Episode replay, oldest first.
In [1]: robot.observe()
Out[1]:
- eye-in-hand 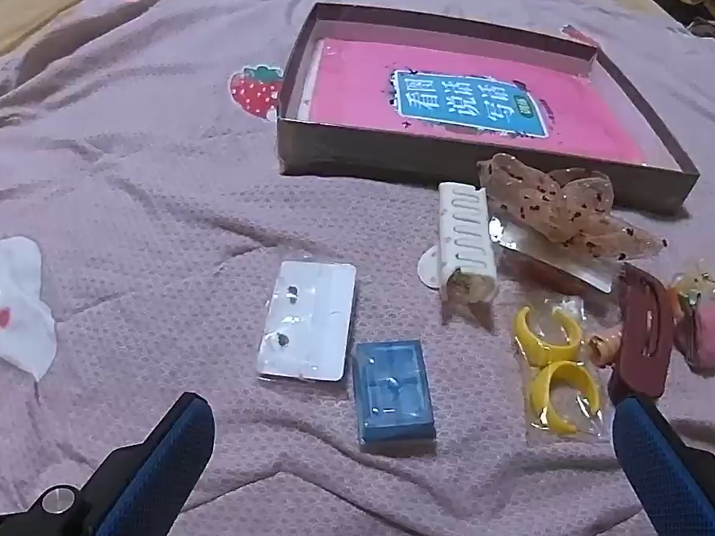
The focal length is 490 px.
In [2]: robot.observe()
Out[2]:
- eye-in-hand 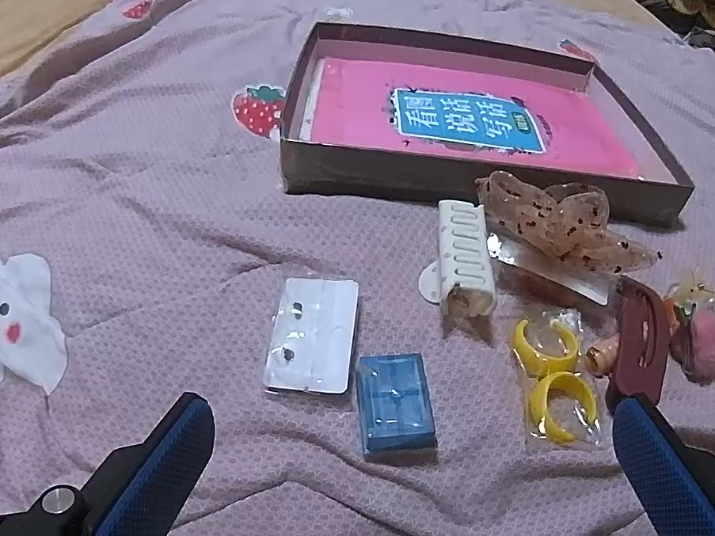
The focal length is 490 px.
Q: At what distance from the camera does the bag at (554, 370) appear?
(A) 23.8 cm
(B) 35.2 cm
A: (A)
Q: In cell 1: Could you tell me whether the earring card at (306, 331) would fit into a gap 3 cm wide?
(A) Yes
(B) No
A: (B)
